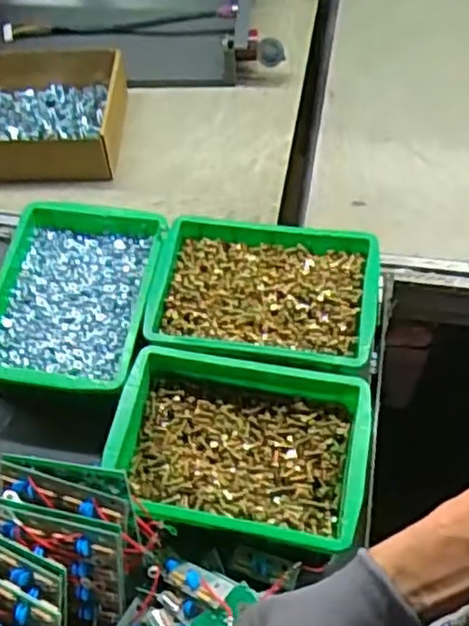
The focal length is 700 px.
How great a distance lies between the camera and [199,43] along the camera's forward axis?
43.48 inches

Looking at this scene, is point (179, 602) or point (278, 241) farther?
point (278, 241)

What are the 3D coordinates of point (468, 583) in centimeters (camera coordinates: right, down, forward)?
(13.9, 16.1, 40.9)

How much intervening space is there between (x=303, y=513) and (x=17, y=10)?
1002 millimetres

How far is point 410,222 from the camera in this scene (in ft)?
3.043

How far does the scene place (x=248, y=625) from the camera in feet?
1.435

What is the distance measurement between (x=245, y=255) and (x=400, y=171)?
0.303 meters

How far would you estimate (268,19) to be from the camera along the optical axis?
111.7 centimetres

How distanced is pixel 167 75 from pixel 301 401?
23.93 inches

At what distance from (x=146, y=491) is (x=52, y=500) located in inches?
4.08

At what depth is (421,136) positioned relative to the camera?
3.378ft

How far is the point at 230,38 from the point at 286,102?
0.122 metres

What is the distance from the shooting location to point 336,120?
1.014 m

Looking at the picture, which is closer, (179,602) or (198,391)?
(179,602)

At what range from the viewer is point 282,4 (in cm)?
117.4

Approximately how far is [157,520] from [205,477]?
75 millimetres

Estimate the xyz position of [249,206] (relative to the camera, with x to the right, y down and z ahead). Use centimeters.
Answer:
(1.9, -14.2, 95.7)

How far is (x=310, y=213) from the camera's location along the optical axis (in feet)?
3.134

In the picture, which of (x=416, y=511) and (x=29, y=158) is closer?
(x=29, y=158)

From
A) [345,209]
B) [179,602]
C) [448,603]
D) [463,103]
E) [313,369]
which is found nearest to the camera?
[448,603]

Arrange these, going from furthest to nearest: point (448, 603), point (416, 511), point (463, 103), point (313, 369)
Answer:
1. point (416, 511)
2. point (463, 103)
3. point (313, 369)
4. point (448, 603)

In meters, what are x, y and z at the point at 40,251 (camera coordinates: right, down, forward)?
(-0.235, -0.073, 0.841)

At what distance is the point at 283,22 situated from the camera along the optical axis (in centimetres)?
113.5
